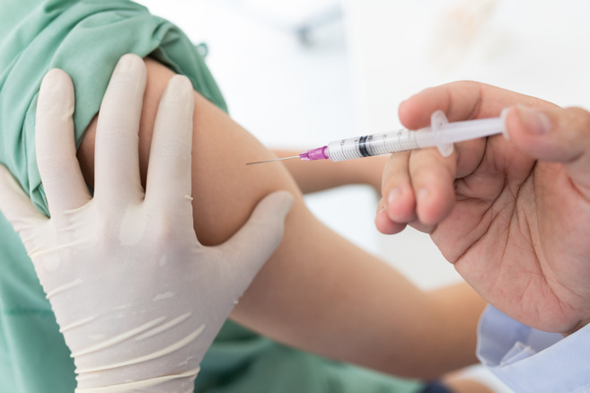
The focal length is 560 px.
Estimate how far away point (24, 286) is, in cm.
38.5
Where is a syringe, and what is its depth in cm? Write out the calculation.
Pixel: (405, 139)
Edge pixels: (247, 164), (504, 123)
Span in pixels = √((504 - 247)² + (164 - 123)²) = 260 px
True span ≈ 13.0 cm
Distance = focal length · true span / span in pixels = 560 · 13.0 / 260 = 28.0 cm
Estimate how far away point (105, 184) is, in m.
0.324
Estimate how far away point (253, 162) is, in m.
0.379
